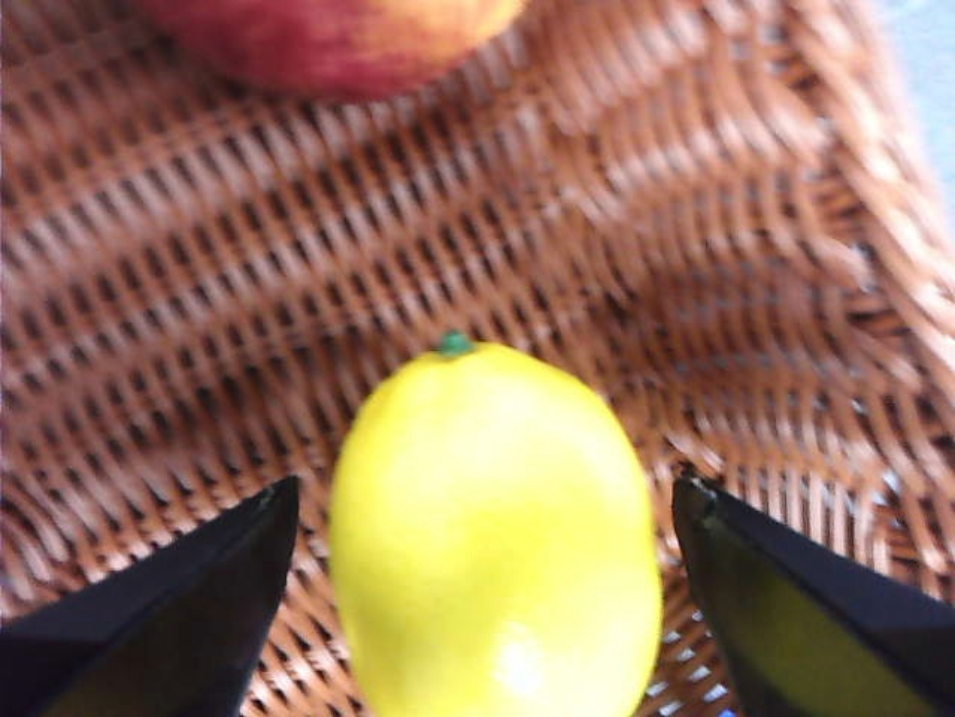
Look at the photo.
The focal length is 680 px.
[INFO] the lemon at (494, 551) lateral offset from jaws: right by 0.1 cm
